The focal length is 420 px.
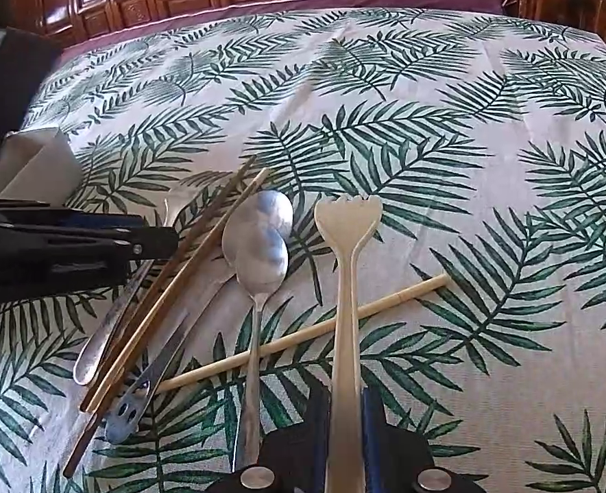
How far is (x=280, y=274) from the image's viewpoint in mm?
225

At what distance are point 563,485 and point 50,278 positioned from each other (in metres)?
0.22

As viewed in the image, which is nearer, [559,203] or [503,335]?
[503,335]

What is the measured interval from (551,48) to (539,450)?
473 mm

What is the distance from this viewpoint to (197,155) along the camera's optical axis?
0.33 meters

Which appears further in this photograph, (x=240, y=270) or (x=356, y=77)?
(x=356, y=77)

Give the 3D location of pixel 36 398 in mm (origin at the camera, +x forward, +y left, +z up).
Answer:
(199, 158, -82)

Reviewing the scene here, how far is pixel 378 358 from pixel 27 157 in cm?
40.1

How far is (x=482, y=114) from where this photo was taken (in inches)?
12.14

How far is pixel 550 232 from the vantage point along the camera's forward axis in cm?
21.6

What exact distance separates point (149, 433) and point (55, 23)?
2.00 m

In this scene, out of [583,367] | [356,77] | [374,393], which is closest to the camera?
[374,393]

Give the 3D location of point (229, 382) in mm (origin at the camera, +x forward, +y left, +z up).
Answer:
(188, 35, -62)

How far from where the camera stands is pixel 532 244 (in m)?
0.21

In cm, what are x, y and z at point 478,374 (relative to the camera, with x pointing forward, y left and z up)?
(16.8, -7.7, -5.5)

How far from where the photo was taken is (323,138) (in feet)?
1.02

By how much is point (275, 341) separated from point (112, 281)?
0.08 metres

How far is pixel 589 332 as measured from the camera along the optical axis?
0.17 m

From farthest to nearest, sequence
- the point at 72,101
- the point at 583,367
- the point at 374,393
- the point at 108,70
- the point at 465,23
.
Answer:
the point at 108,70, the point at 72,101, the point at 465,23, the point at 583,367, the point at 374,393

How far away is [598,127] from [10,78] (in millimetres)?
393

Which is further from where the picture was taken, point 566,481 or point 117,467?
point 117,467

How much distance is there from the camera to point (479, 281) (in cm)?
20.2

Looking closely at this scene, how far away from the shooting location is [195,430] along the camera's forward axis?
0.17m
